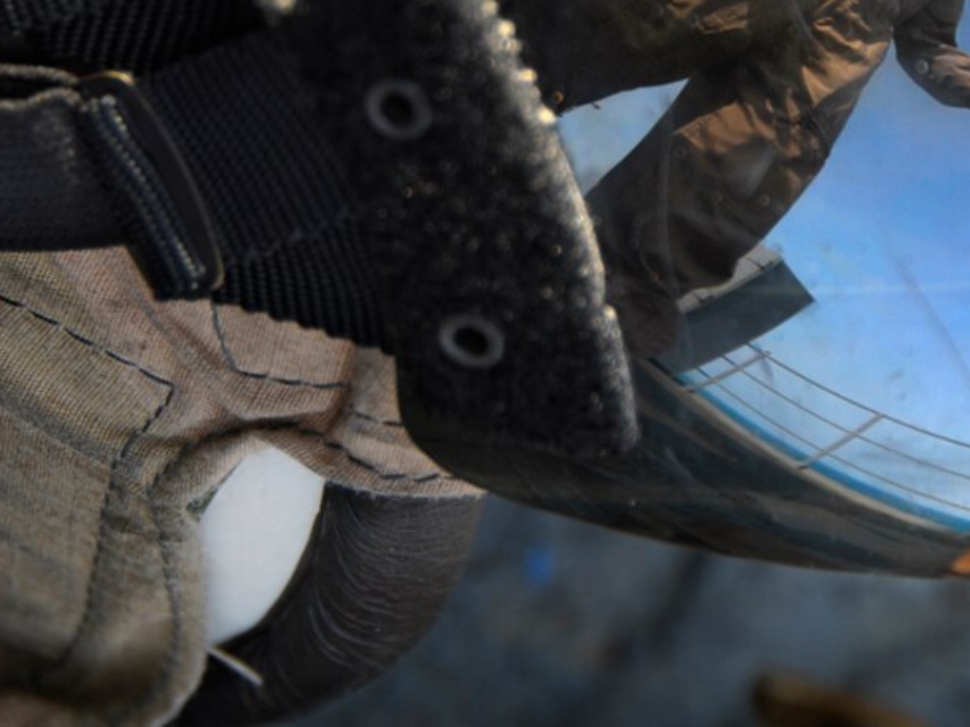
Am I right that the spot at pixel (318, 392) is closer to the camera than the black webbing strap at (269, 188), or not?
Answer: nope
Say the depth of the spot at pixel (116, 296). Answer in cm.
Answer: ~30.6 cm
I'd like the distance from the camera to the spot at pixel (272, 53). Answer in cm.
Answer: ~24.8 cm
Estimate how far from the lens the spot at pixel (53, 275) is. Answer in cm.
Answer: ~30.6 cm
